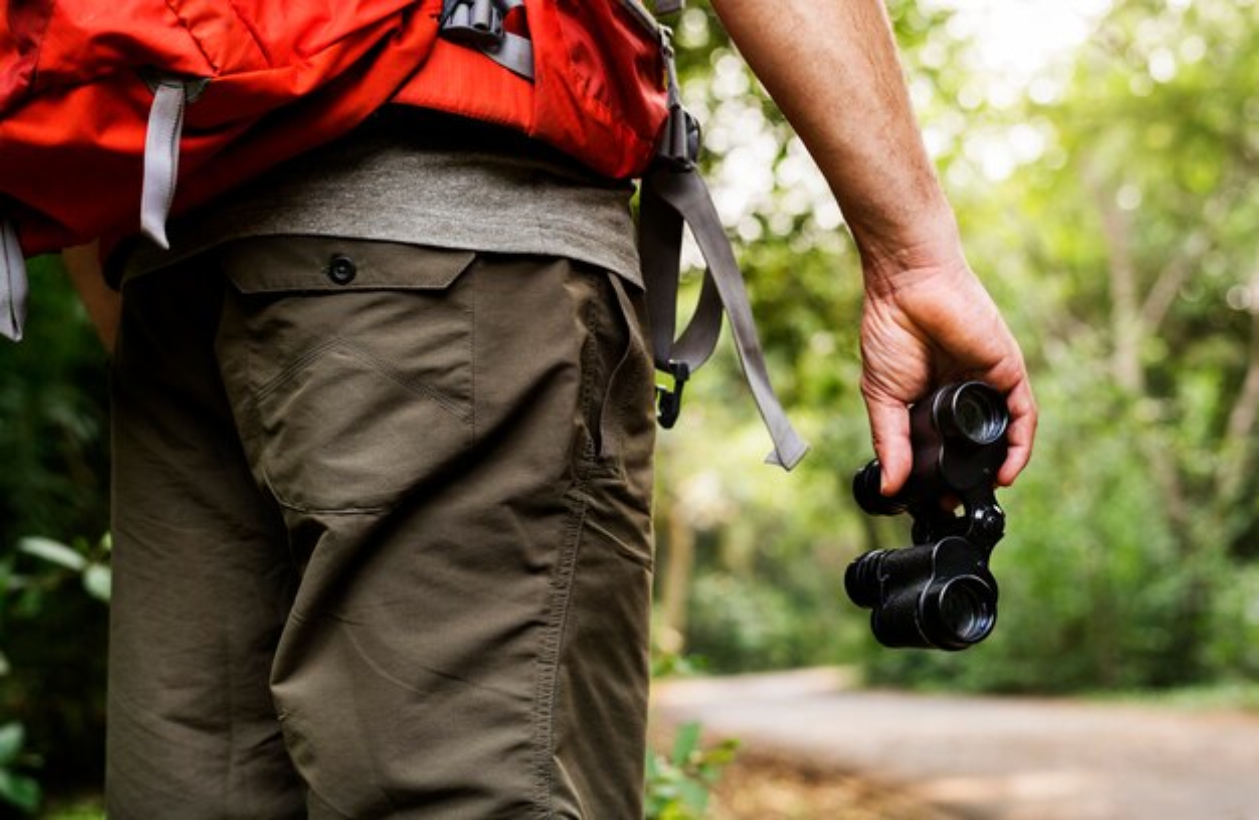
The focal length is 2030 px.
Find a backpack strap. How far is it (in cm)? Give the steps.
Pixel: (716, 290)
Edges: (668, 45), (773, 463)
Size in the image = √((773 - 668)² + (463 - 45)²) = 431 px
Actual size ≈ 30.1 cm
Distance from the camera = focal length × actual size / size in the image = 2030 × 30.1 / 431 = 141.8 cm
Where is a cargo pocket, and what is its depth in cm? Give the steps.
Pixel: (346, 366)
Edges: (320, 240), (379, 507)
Size in the image = √((379 - 320)² + (507 - 240)²) = 273 px
Actual size ≈ 16.4 cm
Distance from the camera = focal length × actual size / size in the image = 2030 × 16.4 / 273 = 121.9 cm
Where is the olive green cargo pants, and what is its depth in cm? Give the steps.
Pixel: (381, 539)
Edges: (365, 816), (393, 246)
Size in the image = √((393 - 365)² + (816 - 246)²) = 571 px
Actual size ≈ 34.3 cm
Distance from the camera = focal length × actual size / size in the image = 2030 × 34.3 / 571 = 121.9 cm
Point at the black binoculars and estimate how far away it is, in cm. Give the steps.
Pixel: (942, 537)
Edges: (914, 646), (968, 382)
Size in the image = √((968 - 914)² + (646 - 382)²) = 269 px
Actual size ≈ 17.7 cm
Distance from the camera = focal length × actual size / size in the image = 2030 × 17.7 / 269 = 133.6 cm
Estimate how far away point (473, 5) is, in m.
1.220
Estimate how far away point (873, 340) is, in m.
1.377
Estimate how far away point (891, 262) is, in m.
1.340
